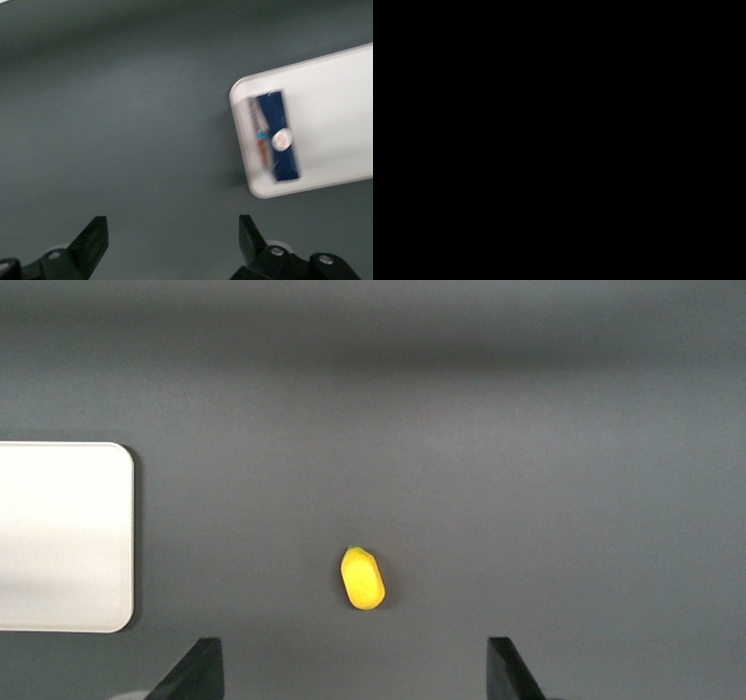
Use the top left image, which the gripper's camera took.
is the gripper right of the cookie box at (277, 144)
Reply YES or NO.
NO
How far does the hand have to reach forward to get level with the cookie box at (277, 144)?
20.0 centimeters
